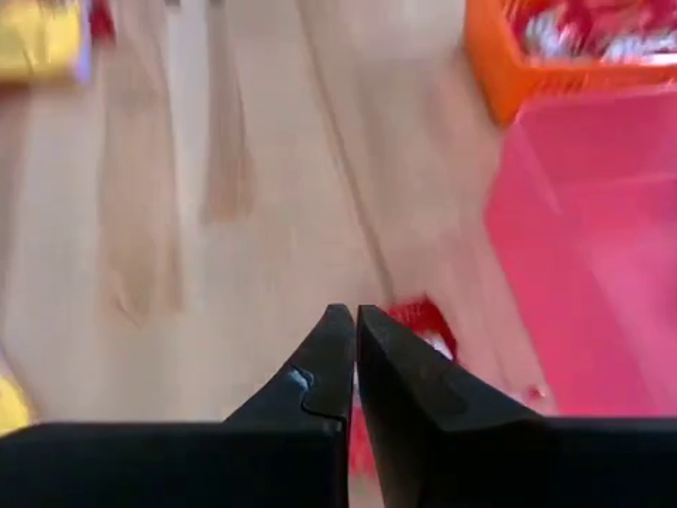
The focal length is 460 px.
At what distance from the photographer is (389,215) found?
0.849 ft

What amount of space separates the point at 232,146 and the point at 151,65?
0.301ft

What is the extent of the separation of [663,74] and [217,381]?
294mm

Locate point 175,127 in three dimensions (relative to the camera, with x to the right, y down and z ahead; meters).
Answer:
(-0.100, -0.077, 0.277)

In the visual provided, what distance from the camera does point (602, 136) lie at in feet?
0.804

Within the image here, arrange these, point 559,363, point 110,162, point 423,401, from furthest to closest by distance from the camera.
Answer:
point 110,162 → point 559,363 → point 423,401

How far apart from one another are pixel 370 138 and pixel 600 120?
0.123m

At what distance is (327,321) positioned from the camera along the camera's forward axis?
97mm

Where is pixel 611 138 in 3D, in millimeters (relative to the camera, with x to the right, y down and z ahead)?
(145, -61, 249)

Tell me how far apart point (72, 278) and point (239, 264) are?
0.083 m

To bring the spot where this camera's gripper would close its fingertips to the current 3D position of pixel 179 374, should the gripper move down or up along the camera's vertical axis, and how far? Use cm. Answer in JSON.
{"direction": "down", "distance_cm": 3.7}

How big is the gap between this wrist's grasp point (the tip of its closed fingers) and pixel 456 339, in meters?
0.130

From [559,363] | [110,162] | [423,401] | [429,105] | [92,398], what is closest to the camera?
[423,401]

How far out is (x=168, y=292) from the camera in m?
0.225

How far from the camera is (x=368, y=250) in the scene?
246 millimetres

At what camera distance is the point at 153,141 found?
270mm

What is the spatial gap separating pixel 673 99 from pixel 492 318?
0.466ft

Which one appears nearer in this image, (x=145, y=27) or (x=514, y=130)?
(x=514, y=130)

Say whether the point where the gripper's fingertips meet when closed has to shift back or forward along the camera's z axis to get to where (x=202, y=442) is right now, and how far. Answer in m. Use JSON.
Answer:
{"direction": "back", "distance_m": 0.075}

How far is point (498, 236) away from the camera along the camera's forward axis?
0.246 metres

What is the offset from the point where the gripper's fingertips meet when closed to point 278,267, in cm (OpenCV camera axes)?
(-3.7, -1.1, 12.8)

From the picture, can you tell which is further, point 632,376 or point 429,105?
point 429,105

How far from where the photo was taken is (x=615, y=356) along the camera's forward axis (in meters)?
0.204

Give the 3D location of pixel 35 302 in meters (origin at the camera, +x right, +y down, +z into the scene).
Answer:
(-0.148, 0.024, 0.217)

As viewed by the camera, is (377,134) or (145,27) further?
(145,27)

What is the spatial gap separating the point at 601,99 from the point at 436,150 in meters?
0.091

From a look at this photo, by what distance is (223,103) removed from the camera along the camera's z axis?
28.9 centimetres
